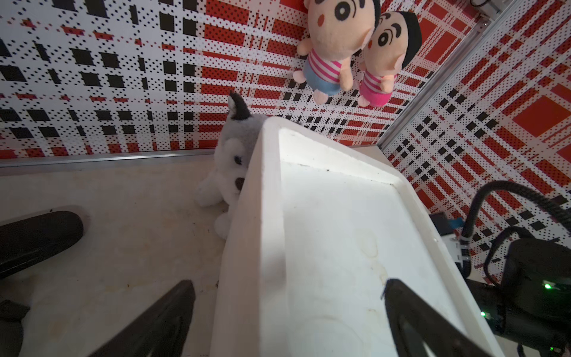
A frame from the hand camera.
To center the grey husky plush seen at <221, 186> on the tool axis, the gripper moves 98 millimetres left and 57 millimetres down.
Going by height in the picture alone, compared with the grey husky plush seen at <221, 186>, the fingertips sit lower.
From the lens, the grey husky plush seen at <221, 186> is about 295 millimetres away.
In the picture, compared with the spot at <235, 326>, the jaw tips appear higher.
